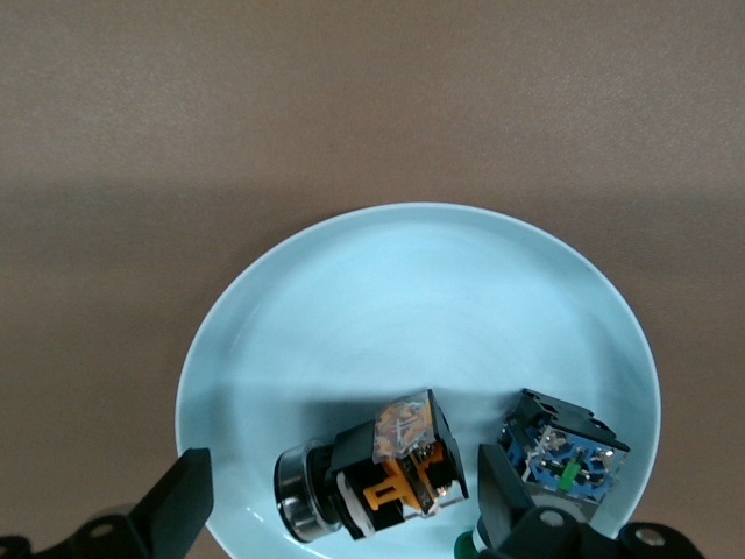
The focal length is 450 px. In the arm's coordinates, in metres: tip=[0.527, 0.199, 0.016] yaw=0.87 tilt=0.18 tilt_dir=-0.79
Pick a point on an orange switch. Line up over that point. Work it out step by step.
Orange switch: at (378, 472)
Going straight down, the gripper lands at: (347, 455)
Gap right in the picture ≈ 0.011 m
Gap up in the picture ≈ -0.001 m
Picture right, in the arm's axes = (cos(yaw), sin(yaw)) = (cos(0.87), sin(0.87)) = (0.645, 0.764)
Picture up, in the arm's axes = (-sin(yaw), cos(yaw)) = (-0.764, 0.645)
Move = gap right · picture right + gap up · picture up = 0.011 · (0.645, 0.764) + (-0.001) · (-0.764, 0.645) = (0.008, 0.008) m
New position = tip + move = (0.527, 0.199) + (0.008, 0.008) = (0.535, 0.207) m
Distance to move = √(0.008² + 0.008²) = 0.011 m
Already lined up (within 0.02 m)? 0.011 < 0.02, so yes
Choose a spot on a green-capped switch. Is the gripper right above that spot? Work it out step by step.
Green-capped switch: at (559, 447)
Going straight down, the gripper lands at: (347, 455)
Gap right in the picture ≈ 0.077 m
Gap up in the picture ≈ 0.002 m
Picture right, in the arm's axes = (cos(yaw), sin(yaw)) = (cos(0.87), sin(0.87)) = (0.645, 0.764)
Picture up, in the arm's axes = (-sin(yaw), cos(yaw)) = (-0.764, 0.645)
Move = gap right · picture right + gap up · picture up = 0.077 · (0.645, 0.764) + 0.002 · (-0.764, 0.645) = (0.048, 0.060) m
New position = tip + move = (0.527, 0.199) + (0.048, 0.060) = (0.575, 0.259) m
Distance to move = √(0.048² + 0.060²) = 0.077 m
Lined up (within 0.02 m)? 0.077 ≥ 0.02, so no
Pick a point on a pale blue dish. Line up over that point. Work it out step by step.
Pale blue dish: at (384, 292)
Going straight down, the gripper lands at: (347, 455)
Gap right in the picture ≈ 0.015 m
Gap up in the picture ≈ 0.054 m
Picture right, in the arm's axes = (cos(yaw), sin(yaw)) = (cos(0.87), sin(0.87)) = (0.645, 0.764)
Picture up, in the arm's axes = (-sin(yaw), cos(yaw)) = (-0.764, 0.645)
Move = gap right · picture right + gap up · picture up = 0.015 · (0.645, 0.764) + 0.054 · (-0.764, 0.645) = (-0.032, 0.046) m
New position = tip + move = (0.527, 0.199) + (-0.032, 0.046) = (0.495, 0.245) m
Distance to move = √((-0.032)² + 0.046²) = 0.056 m
Already lined up (within 0.02 m)? 0.056 ≥ 0.02, so no
